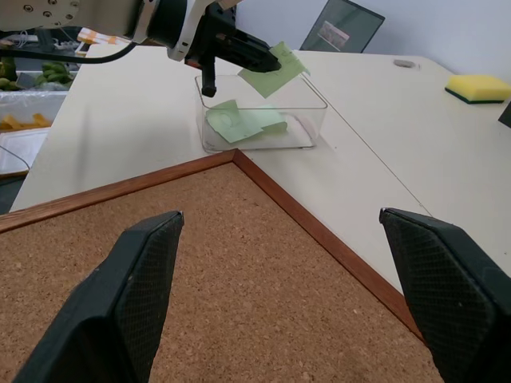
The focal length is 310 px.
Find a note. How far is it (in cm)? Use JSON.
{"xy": [268, 83], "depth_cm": 38.1}
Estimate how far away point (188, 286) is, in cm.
21.5
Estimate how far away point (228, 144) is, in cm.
39.1
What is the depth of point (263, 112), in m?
0.450
